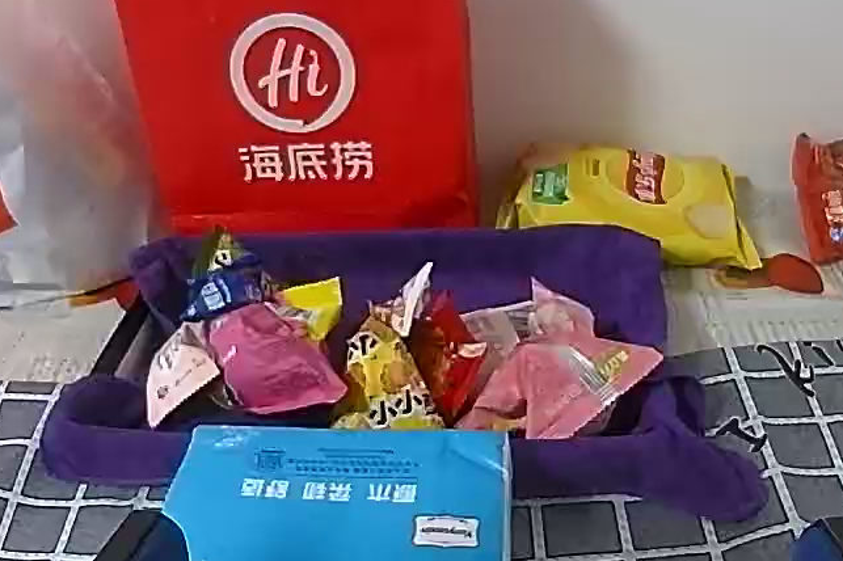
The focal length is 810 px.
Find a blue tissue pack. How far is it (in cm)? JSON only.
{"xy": [350, 528], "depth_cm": 32.3}
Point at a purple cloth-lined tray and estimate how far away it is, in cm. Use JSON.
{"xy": [606, 273], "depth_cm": 52.2}
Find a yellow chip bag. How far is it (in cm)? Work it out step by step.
Position in the image: (627, 188)
Endpoints: (512, 192), (744, 218)
Apparent size = √((744 - 512)² + (218 - 192)²) = 233 px
Real size ≈ 17.2 cm
Distance = focal length · real size / apparent size = 810 · 17.2 / 233 = 59.8 cm
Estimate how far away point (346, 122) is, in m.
0.518
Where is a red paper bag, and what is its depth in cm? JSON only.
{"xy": [296, 53], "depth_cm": 49.0}
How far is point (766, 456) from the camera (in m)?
0.410
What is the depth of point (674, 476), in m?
0.386
